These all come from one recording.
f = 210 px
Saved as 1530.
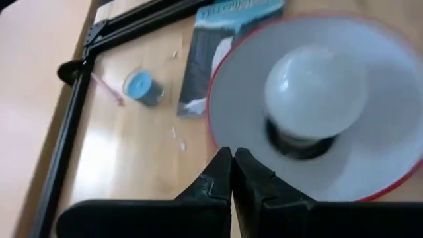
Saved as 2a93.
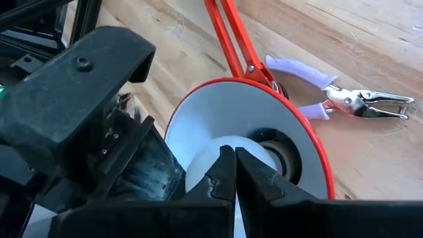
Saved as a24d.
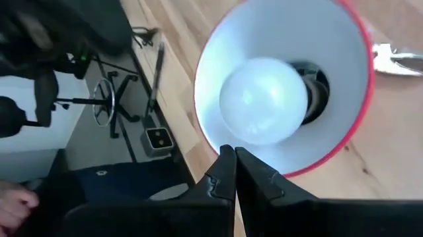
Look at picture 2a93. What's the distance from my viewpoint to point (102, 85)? 2.7 in from the camera.
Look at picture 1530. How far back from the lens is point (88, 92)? I'd say 17.6 in.
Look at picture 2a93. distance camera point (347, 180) 8.0 in.
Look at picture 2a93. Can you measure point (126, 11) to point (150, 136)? Close to 15.3 in.
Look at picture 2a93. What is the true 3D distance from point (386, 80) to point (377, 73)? Just about 0.4 in.
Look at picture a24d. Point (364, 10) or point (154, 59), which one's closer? Point (364, 10) sits closer.
